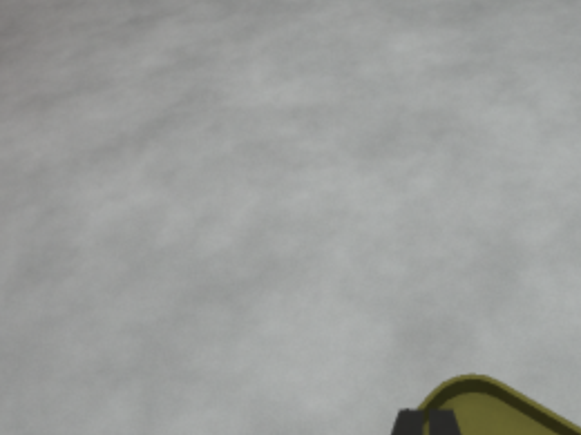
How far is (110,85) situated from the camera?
53.4 centimetres

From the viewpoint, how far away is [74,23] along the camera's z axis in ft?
2.068

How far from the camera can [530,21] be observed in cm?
47.8

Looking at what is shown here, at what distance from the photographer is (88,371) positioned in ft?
1.121

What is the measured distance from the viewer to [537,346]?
29.1 cm

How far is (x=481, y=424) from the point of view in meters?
0.271

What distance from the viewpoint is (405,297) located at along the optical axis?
32.7 centimetres

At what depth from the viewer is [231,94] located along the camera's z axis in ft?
1.605
